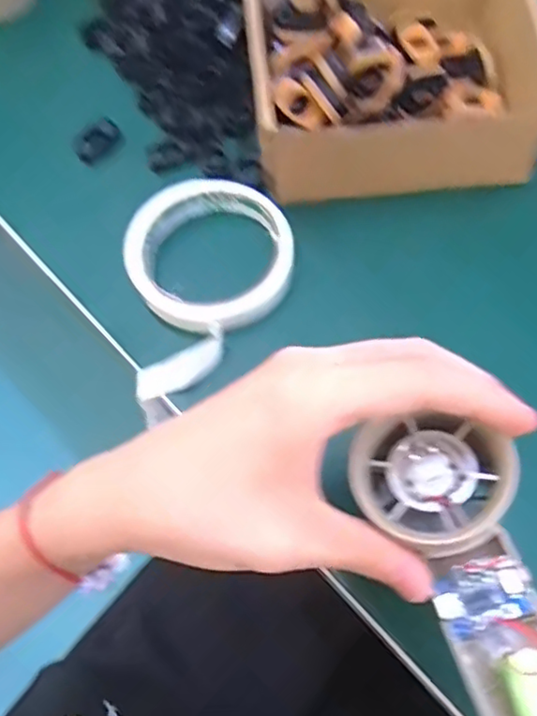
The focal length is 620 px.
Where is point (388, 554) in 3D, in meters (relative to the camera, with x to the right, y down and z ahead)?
(0.043, 0.070, 0.212)

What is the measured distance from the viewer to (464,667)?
20.4cm

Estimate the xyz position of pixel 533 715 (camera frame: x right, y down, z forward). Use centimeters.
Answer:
(8.9, 11.9, 19.0)

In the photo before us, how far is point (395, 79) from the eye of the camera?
0.400m

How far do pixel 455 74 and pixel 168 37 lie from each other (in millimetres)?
195

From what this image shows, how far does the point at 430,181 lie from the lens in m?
0.383

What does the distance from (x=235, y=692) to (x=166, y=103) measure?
14.99 inches

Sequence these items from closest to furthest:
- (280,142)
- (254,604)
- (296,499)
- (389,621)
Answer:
(296,499)
(389,621)
(280,142)
(254,604)

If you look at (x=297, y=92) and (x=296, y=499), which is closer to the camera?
(x=296, y=499)

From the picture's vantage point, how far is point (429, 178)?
38.1 centimetres

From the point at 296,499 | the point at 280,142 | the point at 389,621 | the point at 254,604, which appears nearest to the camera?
the point at 296,499

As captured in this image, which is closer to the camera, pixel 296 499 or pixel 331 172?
pixel 296 499

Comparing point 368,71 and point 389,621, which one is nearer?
point 389,621

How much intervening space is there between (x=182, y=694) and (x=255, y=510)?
22.7 cm

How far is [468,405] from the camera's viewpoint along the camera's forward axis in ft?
0.674

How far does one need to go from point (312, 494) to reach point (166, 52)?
0.363 metres

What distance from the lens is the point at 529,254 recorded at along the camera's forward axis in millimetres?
385

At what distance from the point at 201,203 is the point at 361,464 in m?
0.222

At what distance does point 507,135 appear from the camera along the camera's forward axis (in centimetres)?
36.0

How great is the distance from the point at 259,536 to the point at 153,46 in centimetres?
37.4

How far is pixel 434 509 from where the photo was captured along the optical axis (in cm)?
21.7

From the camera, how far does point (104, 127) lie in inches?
16.68

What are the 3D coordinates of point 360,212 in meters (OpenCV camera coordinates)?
(0.058, -0.088, 0.393)
